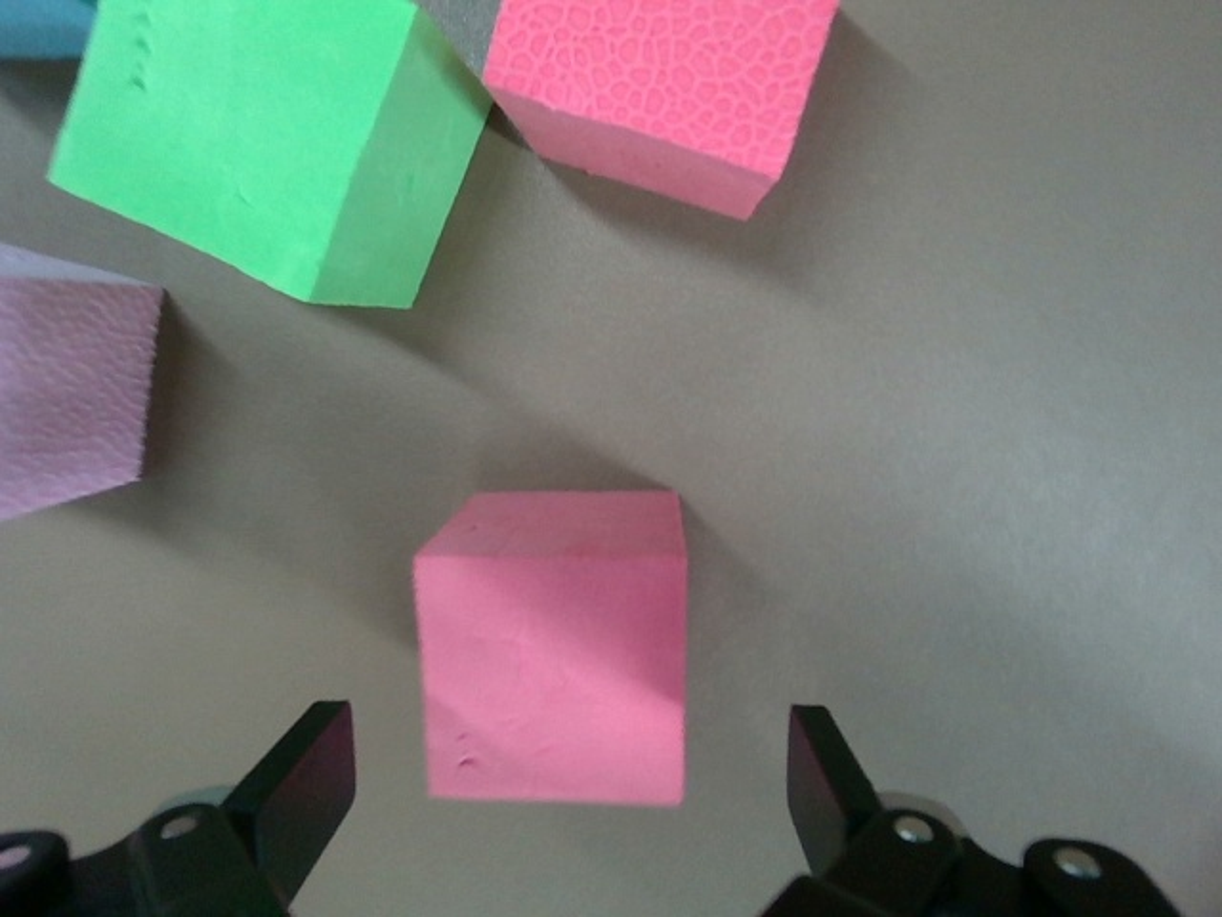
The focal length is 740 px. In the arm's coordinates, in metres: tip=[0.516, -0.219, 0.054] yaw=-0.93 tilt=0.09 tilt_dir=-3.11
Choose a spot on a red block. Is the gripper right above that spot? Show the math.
Red block: at (554, 646)
Spot straight below the gripper: (571, 743)
Error right in the picture ~ -0.003 m
Error up in the picture ~ 0.023 m
Picture right, in the arm's axes = (cos(yaw), sin(yaw)) = (cos(-0.93), sin(-0.93)) = (0.598, -0.802)
Picture up, in the arm's axes = (-sin(yaw), cos(yaw)) = (0.802, 0.598)
Move = error right * picture right + error up * picture up = -0.003 * (0.598, -0.802) + 0.023 * (0.802, 0.598) = (0.017, 0.016) m
Target = tip + move = (0.516, -0.219) + (0.017, 0.016) = (0.533, -0.203) m
Distance to move = sqrt(0.017**2 + 0.016**2) = 0.023 m
Lined up (within 0.02 m)? 0.023 >= 0.02, so no
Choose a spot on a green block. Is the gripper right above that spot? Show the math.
Green block: at (251, 144)
Spot straight below the gripper: (571, 743)
Error right in the picture ~ -0.060 m
Error up in the picture ~ 0.129 m
Picture right, in the arm's axes = (cos(yaw), sin(yaw)) = (cos(-0.93), sin(-0.93)) = (0.598, -0.802)
Picture up, in the arm's axes = (-sin(yaw), cos(yaw)) = (0.802, 0.598)
Move = error right * picture right + error up * picture up = -0.060 * (0.598, -0.802) + 0.129 * (0.802, 0.598) = (0.068, 0.125) m
Target = tip + move = (0.516, -0.219) + (0.068, 0.125) = (0.584, -0.094) m
Distance to move = sqrt(0.068**2 + 0.125**2) = 0.142 m
Lined up (within 0.02 m)? 0.142 >= 0.02, so no
